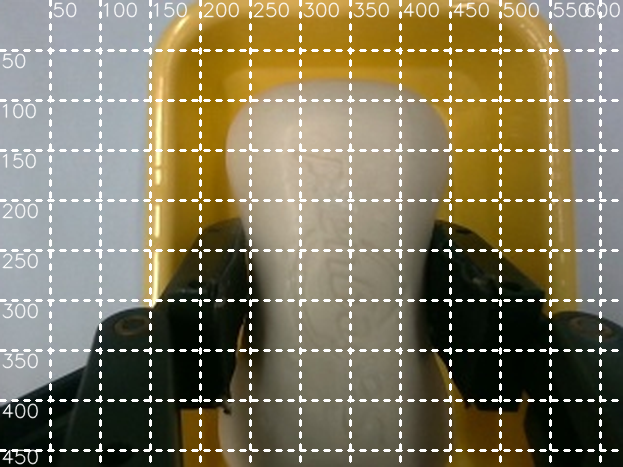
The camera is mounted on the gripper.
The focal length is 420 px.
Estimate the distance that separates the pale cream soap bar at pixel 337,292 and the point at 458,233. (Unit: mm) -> 28 mm
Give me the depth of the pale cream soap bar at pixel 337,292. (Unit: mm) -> 72 mm
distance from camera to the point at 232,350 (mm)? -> 75 mm
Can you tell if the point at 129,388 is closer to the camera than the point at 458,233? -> Yes
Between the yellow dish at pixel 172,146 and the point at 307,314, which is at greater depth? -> The yellow dish at pixel 172,146
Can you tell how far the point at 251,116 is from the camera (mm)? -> 79 mm
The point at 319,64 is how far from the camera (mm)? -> 109 mm
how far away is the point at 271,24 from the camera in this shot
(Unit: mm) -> 97 mm
